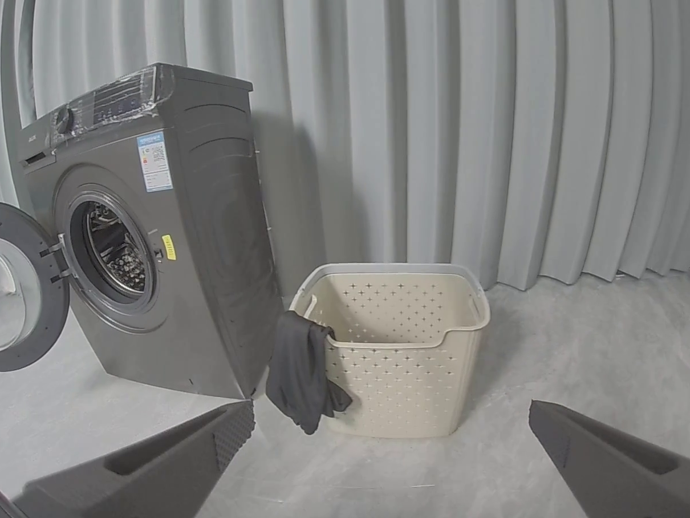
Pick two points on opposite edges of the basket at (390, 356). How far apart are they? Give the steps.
True span ≈ 42.2 cm
Edges: (390, 263), (390, 437)
Apparent span = 437 − 263 = 174 px
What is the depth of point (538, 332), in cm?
96.9
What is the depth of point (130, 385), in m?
0.74
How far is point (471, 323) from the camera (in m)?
0.63
